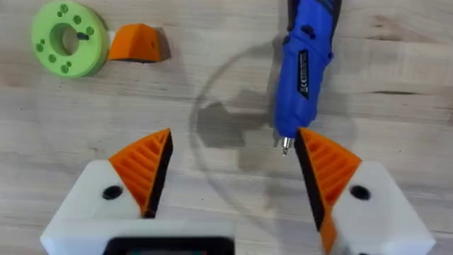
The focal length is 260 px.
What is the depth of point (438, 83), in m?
0.301
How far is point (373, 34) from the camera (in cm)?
29.7
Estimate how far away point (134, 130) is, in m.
0.343
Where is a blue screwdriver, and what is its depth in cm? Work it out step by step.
Location: (313, 14)
Opposite edges: (280, 73), (322, 78)
Apparent size = sqrt((322 - 280)**2 + (78 - 73)**2) = 42 px
Real size ~ 4.5 cm
Distance from the camera = focal length * real size / apparent size = 260 * 4.5 / 42 = 27.9 cm
